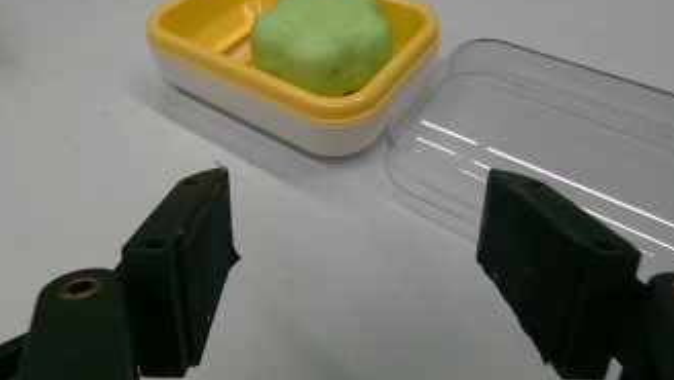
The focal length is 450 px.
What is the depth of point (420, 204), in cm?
18.7
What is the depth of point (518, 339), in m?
0.150
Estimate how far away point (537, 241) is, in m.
0.083
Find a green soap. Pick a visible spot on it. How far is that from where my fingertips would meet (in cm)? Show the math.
Where the fingertips would meet: pixel (352, 219), depth ≈ 11.2 cm
Green soap: pixel (323, 35), depth ≈ 18.8 cm
Ahead = object depth - fingertip depth = 18.8 - 11.2 = 7.6 cm
Right of the fingertips ≈ -0.6 cm
Down from the fingertips ≈ -7.2 cm
Total distance = √(ahead² + right² + down²) = √(7.6² + (-0.6)² + (-7.2)²) = 10.5 cm
